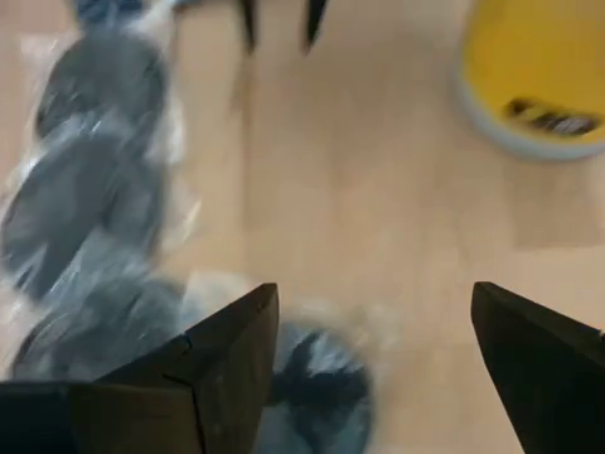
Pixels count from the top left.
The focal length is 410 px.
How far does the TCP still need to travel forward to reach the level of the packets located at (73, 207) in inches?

4.4 inches.

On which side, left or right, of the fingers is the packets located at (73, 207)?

Left.

